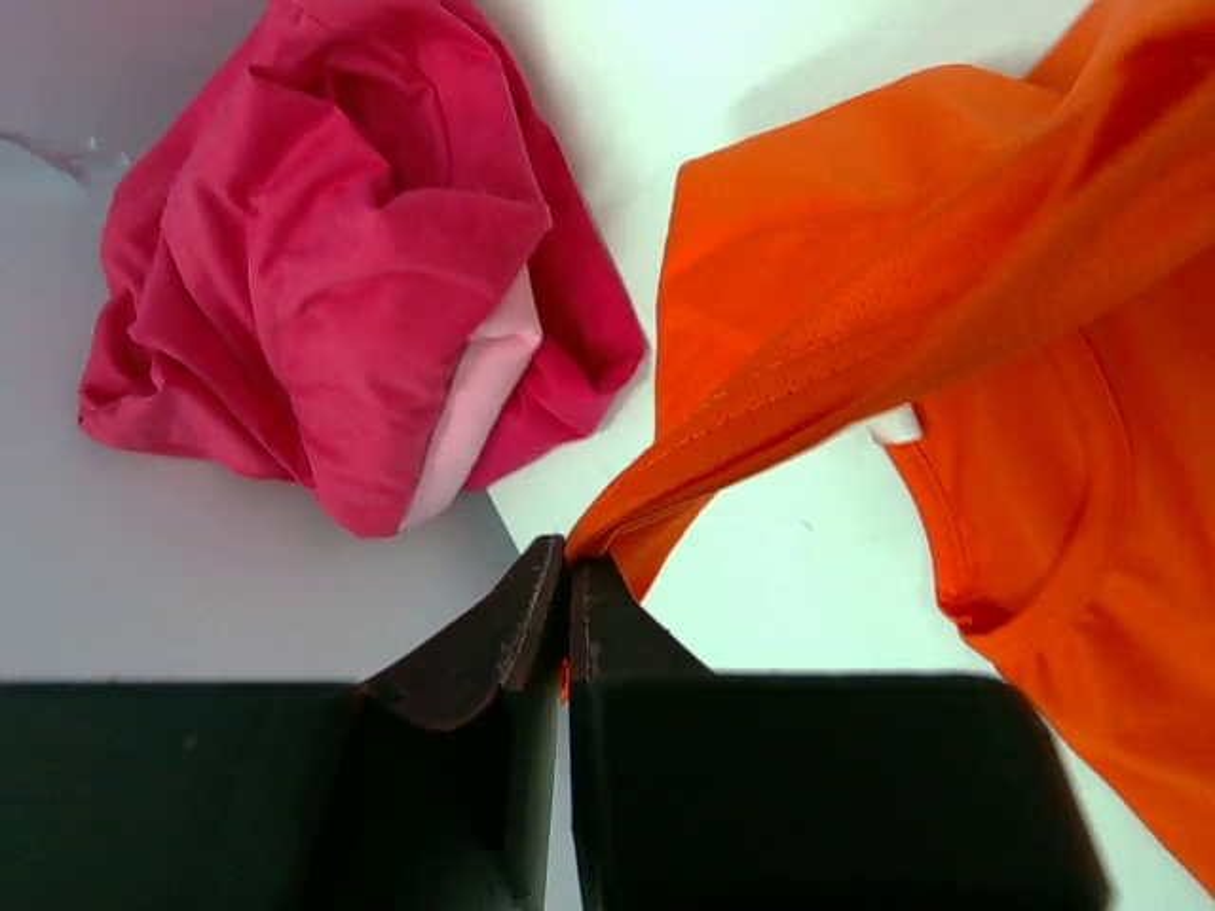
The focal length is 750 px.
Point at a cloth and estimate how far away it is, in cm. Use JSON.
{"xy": [338, 209], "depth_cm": 29.0}
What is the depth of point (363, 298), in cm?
29.9
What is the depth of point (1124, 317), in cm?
23.2
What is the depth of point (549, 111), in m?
0.34
